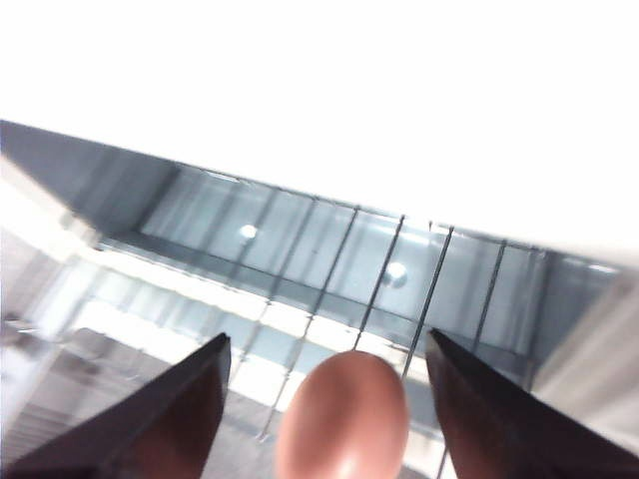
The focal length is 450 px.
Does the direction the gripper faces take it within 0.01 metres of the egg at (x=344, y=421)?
no

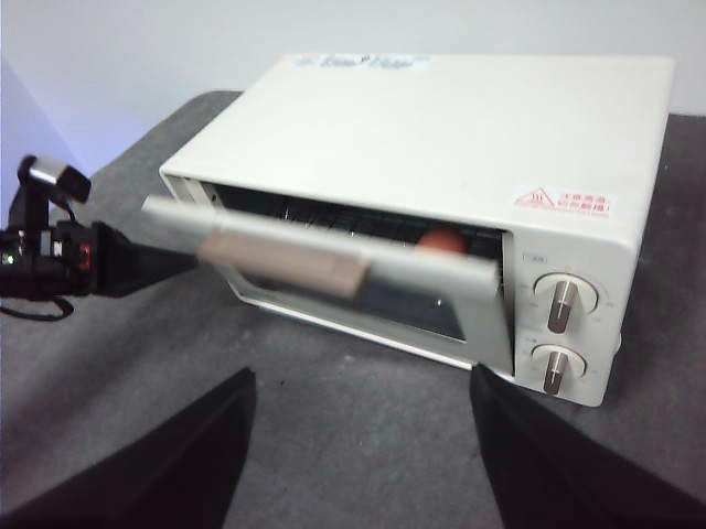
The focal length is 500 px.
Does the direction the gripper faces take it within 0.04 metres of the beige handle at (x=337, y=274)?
no

